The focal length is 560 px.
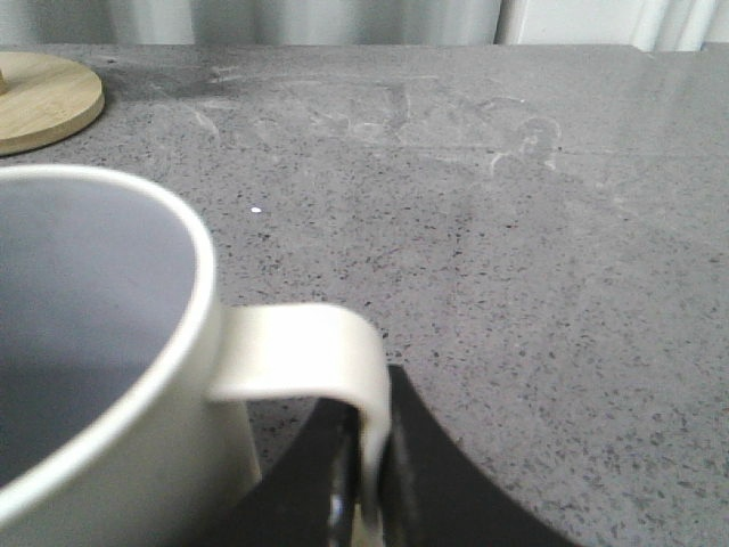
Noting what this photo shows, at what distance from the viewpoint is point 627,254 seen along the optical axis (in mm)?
266

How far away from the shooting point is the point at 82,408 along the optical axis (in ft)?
0.415

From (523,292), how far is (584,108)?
22.1 centimetres

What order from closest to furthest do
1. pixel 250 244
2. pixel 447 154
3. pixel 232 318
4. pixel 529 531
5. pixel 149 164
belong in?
1. pixel 529 531
2. pixel 232 318
3. pixel 250 244
4. pixel 149 164
5. pixel 447 154

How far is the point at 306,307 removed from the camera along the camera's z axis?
95 mm

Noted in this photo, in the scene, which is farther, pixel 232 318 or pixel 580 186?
pixel 580 186

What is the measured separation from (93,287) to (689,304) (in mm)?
232

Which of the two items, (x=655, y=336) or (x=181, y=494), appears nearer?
(x=181, y=494)

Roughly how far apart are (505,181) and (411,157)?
0.056 m

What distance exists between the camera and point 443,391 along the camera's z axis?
0.643 feet

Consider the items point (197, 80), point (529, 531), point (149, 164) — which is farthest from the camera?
point (197, 80)

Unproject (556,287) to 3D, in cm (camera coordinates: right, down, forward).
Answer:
(8.5, 1.2, 24.4)

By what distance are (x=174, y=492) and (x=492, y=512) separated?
1.67 inches

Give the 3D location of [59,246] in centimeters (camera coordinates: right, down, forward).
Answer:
(-5.7, -0.3, 10.7)

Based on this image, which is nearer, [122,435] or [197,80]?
[122,435]

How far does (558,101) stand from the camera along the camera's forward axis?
16.09 inches

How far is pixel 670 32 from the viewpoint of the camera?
51.3cm

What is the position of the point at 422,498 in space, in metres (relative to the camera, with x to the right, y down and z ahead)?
(0.008, 0.029, 0.069)

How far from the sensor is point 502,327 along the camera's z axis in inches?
8.76

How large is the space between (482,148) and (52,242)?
0.919 ft

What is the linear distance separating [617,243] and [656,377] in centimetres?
8.6

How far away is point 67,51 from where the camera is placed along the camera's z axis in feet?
1.419

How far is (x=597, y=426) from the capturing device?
0.618 ft
